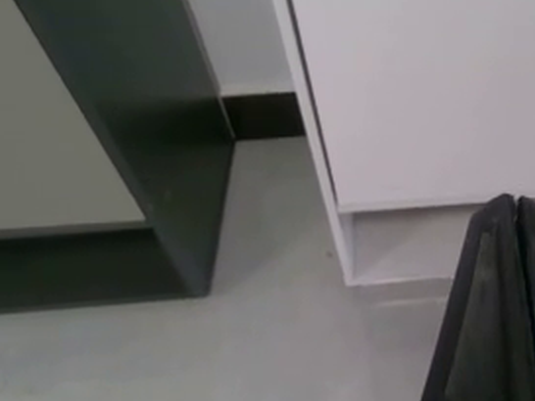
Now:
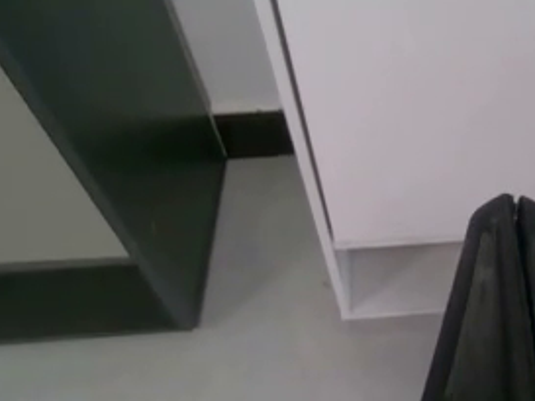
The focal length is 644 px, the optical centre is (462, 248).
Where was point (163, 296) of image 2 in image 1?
[177, 264]
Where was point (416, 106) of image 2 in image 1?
[412, 70]
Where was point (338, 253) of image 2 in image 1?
[342, 218]
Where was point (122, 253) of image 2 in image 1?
[139, 217]
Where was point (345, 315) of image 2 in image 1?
[349, 282]
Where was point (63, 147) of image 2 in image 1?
[87, 113]
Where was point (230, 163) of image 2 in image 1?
[238, 144]
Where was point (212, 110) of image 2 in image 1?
[221, 93]
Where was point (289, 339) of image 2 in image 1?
[296, 306]
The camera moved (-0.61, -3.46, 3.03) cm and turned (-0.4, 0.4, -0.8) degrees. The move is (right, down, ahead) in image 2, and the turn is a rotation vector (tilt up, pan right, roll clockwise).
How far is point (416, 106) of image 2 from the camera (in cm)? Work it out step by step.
In image 1: (412, 70)
Lens distortion: small
Without the rotation = (412, 70) rotated by (0.4, -0.4, 0.8) degrees = (410, 64)
Parallax in y = 64 - 106 = -42 px
Pixels from centre = 64 - 248 = -184 px
Depth = (focal length * move down - pixels from centre * move ahead) / parallax = (644 * (-3.46) - (-184) * 3.03) / (-42) = (-2228.24 - (-557.52)) / (-42) = -1670.72 / (-42) = 39.8 cm
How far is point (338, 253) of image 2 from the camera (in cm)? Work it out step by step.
In image 1: (342, 218)
Lens distortion: small
Without the rotation = (342, 218) rotated by (0.4, -0.4, 0.8) degrees = (338, 212)
Parallax in y = 212 - 253 = -41 px
Pixels from centre = 212 - 248 = -36 px
Depth = (focal length * move down - pixels from centre * move ahead) / parallax = (644 * (-3.46) - (-36) * 3.03) / (-41) = (-2228.24 - (-109.08)) / (-41) = -2119.16 / (-41) = 51.7 cm
